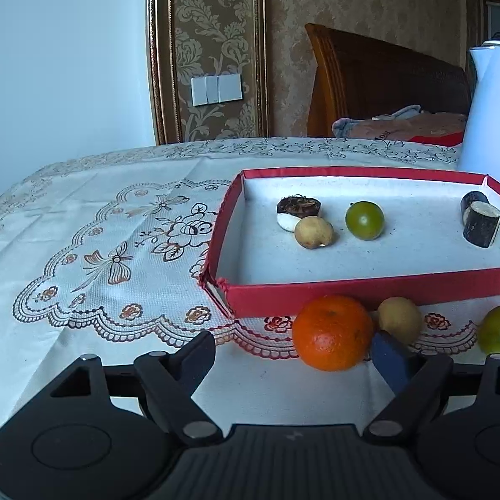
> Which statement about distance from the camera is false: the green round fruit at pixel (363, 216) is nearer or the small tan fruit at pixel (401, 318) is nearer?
the green round fruit is nearer
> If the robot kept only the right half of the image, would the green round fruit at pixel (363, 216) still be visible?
yes
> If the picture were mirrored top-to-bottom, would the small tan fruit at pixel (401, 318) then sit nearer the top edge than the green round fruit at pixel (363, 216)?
yes
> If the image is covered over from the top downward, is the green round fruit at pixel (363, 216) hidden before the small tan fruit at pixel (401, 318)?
yes
